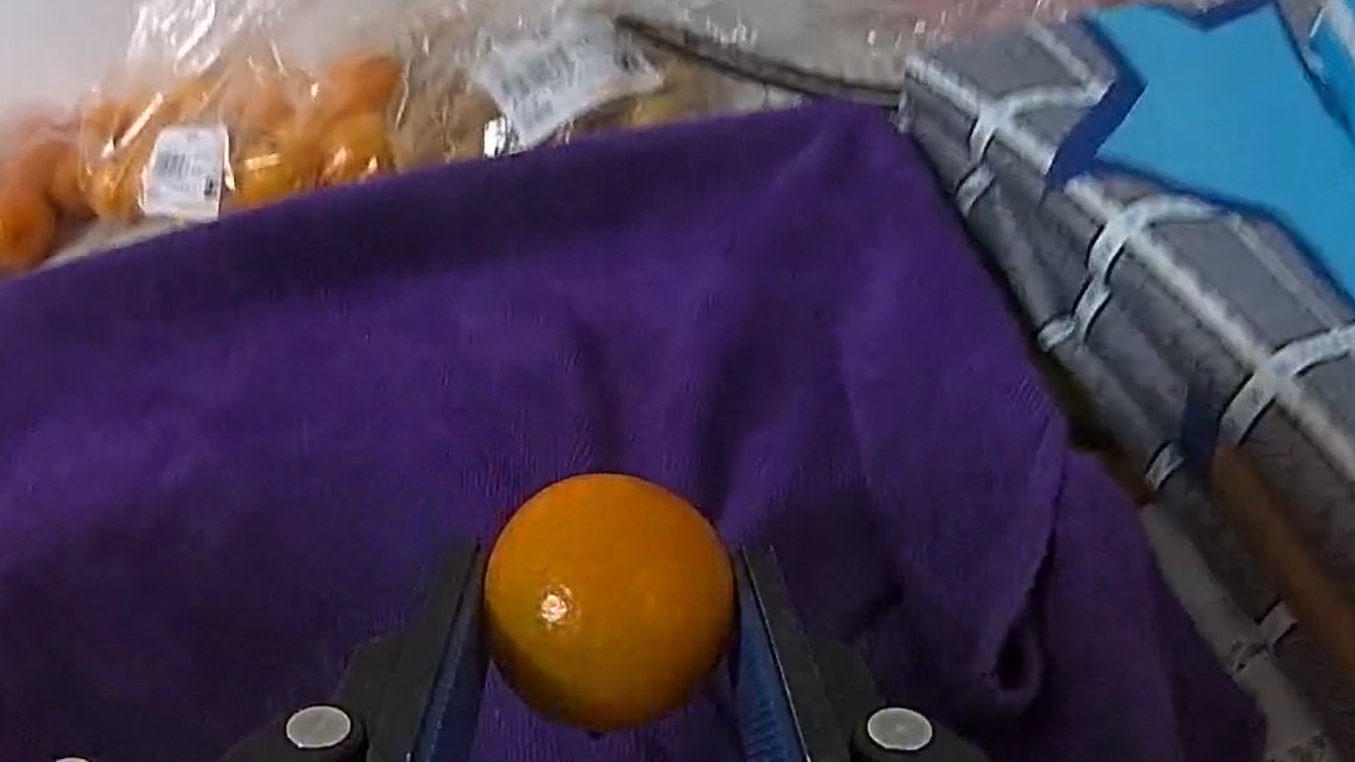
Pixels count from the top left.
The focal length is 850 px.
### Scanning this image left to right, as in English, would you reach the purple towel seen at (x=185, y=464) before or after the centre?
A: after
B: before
B: before

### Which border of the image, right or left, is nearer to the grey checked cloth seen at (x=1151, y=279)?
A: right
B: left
A: right

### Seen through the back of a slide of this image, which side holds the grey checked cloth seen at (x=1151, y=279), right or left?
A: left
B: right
A: left

